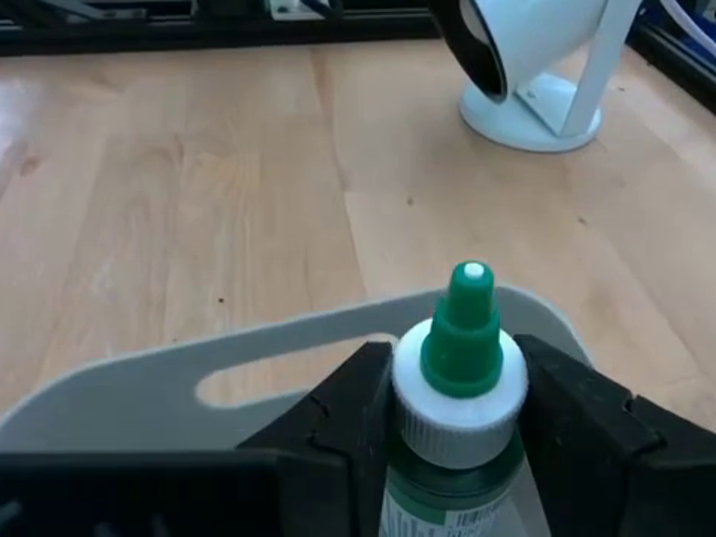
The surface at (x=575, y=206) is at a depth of 11.0 inches.
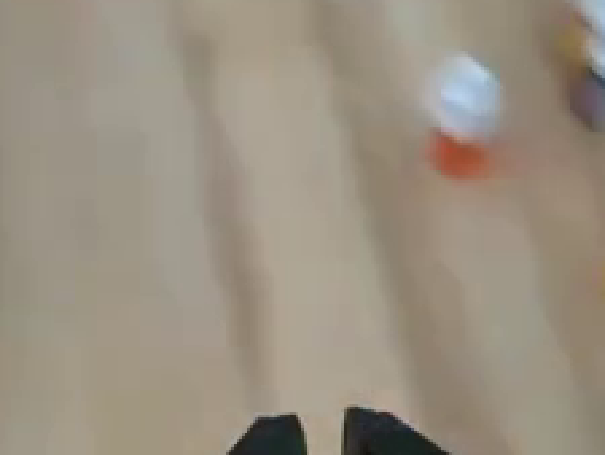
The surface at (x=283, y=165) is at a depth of 11.4 inches.
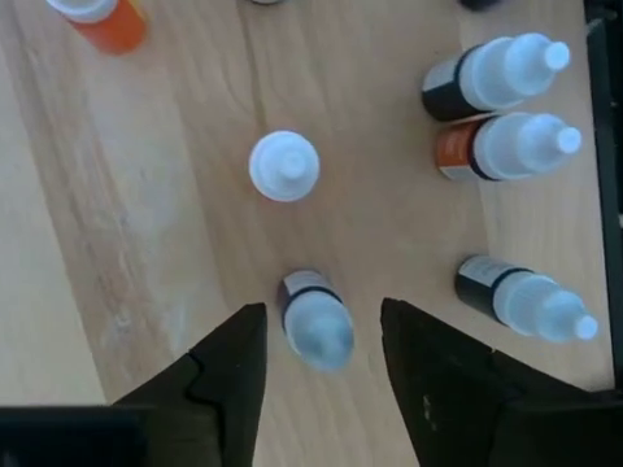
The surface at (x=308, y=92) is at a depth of 5.3 inches.
